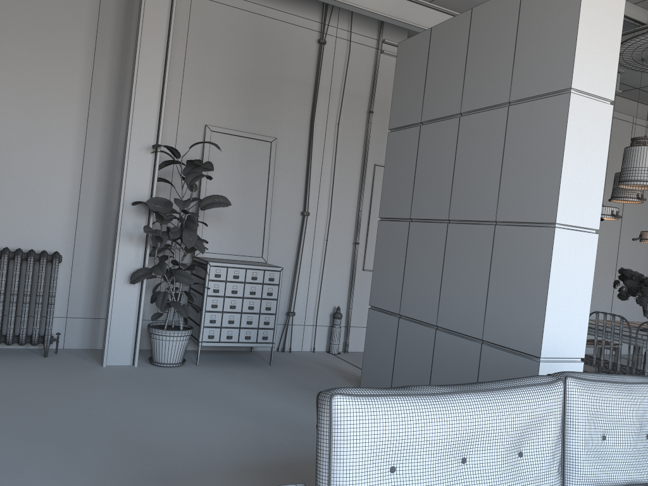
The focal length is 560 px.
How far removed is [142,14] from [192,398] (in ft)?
11.1

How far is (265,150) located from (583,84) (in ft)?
12.0

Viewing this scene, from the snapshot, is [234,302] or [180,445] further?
[234,302]

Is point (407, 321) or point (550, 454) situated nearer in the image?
point (550, 454)

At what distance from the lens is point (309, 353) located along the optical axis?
662cm

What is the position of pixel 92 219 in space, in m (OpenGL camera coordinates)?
(-2.32, 0.24, -5.60)

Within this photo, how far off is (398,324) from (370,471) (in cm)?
308

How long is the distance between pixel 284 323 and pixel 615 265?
5.77 m

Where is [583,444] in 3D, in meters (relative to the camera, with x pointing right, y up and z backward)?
(1.00, -0.78, -2.16)

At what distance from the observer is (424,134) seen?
4680mm

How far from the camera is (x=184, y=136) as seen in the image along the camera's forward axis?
5.95 metres

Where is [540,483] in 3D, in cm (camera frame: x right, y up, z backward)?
(77, -86, -200)

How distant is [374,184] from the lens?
23.0 ft

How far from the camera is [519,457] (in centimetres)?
199

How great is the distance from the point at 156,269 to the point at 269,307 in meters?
1.33

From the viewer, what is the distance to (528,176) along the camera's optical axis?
362cm

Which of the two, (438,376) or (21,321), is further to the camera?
(21,321)

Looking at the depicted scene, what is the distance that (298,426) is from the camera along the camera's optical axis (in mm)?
4054

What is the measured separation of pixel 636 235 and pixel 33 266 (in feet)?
29.1

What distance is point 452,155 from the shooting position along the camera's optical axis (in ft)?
14.2

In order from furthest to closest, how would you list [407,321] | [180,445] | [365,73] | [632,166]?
[365,73] → [632,166] → [407,321] → [180,445]

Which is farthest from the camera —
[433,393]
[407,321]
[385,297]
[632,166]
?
[632,166]

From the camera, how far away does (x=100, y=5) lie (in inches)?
218
